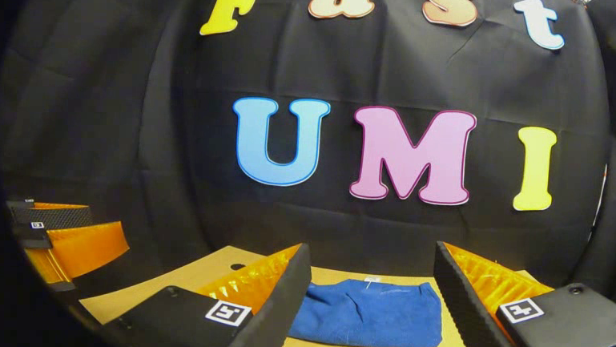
distance from camera to pixel (426, 110)?
Answer:
64.4 centimetres
what's the real distance pixel (501, 41) to pixel (469, 36)
Answer:
11.7 centimetres
does pixel (501, 41) sit further than 30 centimetres away from the lens
Reply YES or NO.
Answer:
YES
How far is pixel (344, 245) from me, looking through this camera?
Answer:
78.4 centimetres
What depth does the camera see pixel (469, 36) at?
Answer:
58.2 centimetres
If I'm looking through this camera, how far away is pixel (487, 258)?
Answer:
63.4 centimetres
what is distance between pixel (344, 245) and pixel (487, 258)
Answer:
47.1 centimetres
